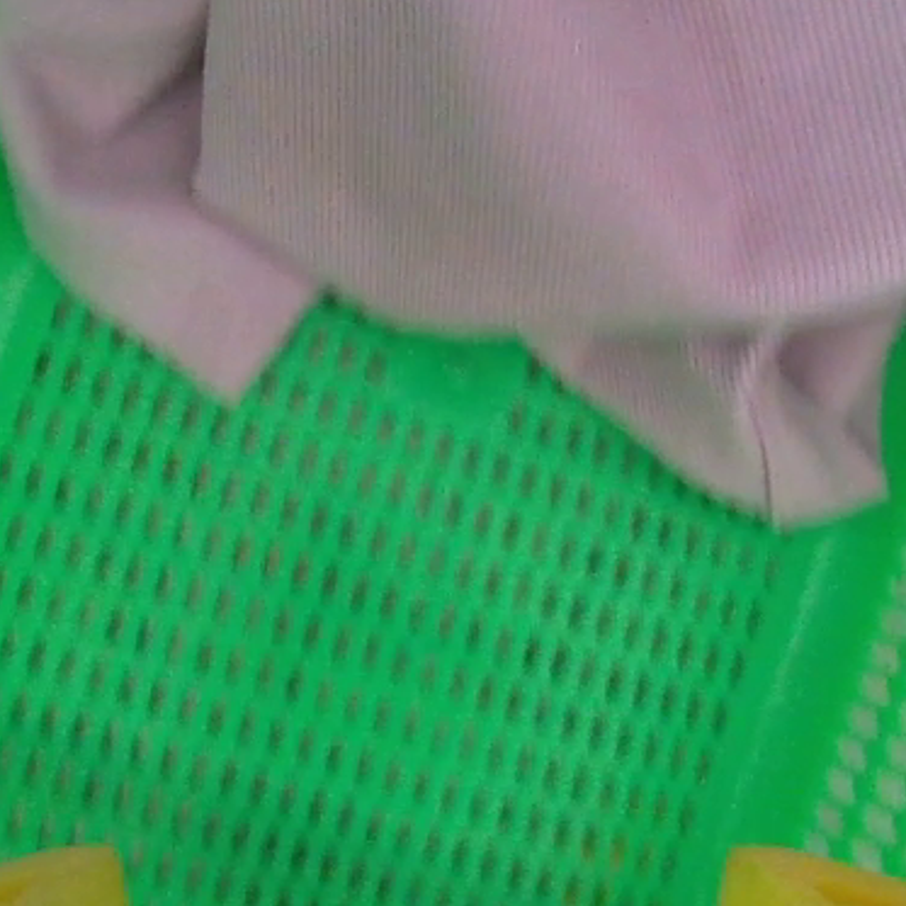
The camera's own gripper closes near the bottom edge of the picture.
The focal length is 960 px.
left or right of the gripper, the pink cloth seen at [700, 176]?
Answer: Right.
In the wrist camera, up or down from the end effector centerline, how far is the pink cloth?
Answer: 0.059 m up.
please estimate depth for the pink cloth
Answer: Around 0.154 m.
